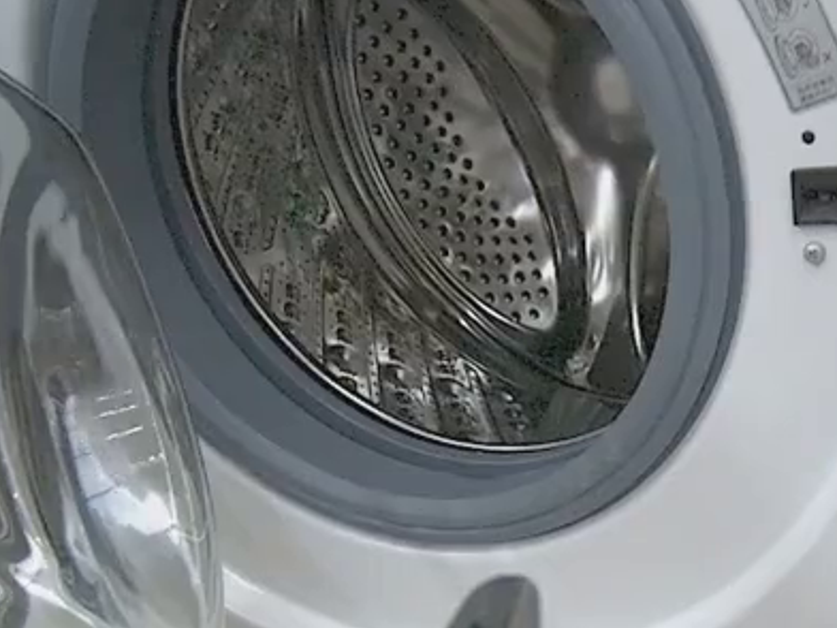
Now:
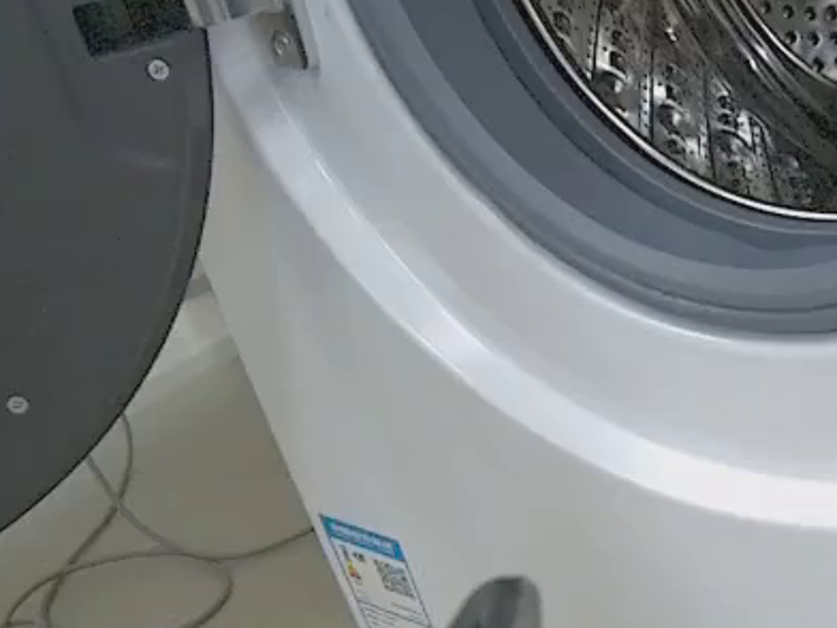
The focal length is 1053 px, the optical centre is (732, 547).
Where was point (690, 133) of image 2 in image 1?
[414, 384]
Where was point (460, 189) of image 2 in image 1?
[220, 466]
